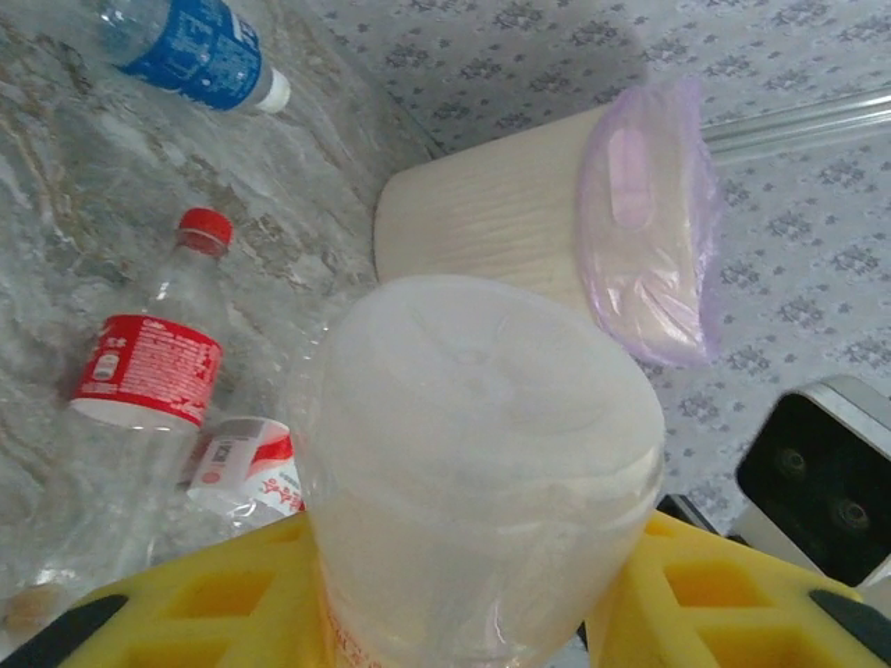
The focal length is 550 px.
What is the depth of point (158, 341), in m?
0.271
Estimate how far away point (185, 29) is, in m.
0.299
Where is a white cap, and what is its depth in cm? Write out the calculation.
Position in the image: (276, 98)
Opposite edges: (268, 112), (284, 75)
Size in pixels = √((284 - 268)² + (112 - 75)²) = 40 px
Actual size ≈ 2.9 cm
Depth = focal length × actual size / size in pixels = 550 × 2.9 / 40 = 39.9 cm
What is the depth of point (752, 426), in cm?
68.8
